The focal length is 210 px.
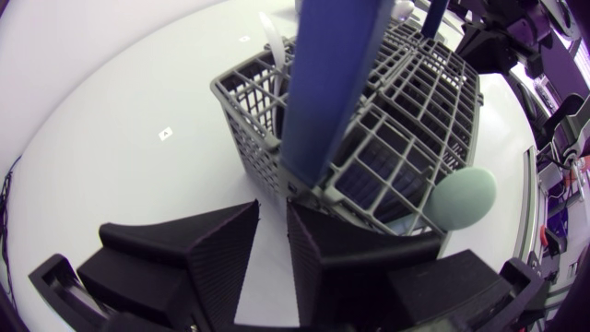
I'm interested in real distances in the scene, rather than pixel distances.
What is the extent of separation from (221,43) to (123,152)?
258mm

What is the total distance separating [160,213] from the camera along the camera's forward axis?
18.2 centimetres

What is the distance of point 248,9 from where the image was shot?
438 millimetres

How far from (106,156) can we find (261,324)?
283mm

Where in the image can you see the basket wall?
(267,147)

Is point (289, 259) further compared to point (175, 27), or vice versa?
point (175, 27)

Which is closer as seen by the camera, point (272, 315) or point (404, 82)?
point (404, 82)

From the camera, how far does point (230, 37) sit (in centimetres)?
35.7

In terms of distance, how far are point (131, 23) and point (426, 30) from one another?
599mm

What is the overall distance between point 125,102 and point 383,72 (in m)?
0.362

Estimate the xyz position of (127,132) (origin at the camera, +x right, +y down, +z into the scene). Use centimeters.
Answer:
(-22.5, -2.6, 23.4)

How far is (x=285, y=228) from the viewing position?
0.183m

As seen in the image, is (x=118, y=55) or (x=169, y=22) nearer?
(x=118, y=55)

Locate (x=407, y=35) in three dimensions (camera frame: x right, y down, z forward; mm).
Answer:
(116, -110, 154)

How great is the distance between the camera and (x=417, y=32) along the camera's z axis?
15.5cm

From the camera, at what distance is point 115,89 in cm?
28.4

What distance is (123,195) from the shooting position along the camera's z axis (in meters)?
0.188

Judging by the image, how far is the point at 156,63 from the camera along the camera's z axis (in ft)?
1.046
